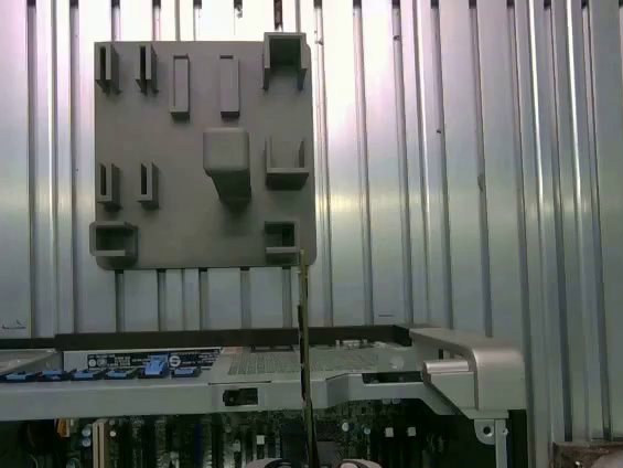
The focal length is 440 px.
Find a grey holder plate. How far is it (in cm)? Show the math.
Location: (239, 212)
Endpoints: (198, 42), (204, 266)
Apparent span = √((204 - 198)² + (266 - 42)²) = 224 px
True span ≈ 21.5 cm
Distance from the camera = focal length · true span / apparent span = 440 · 21.5 / 224 = 42.2 cm
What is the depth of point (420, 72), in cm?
43.6
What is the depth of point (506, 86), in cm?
43.9
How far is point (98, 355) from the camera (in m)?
0.392
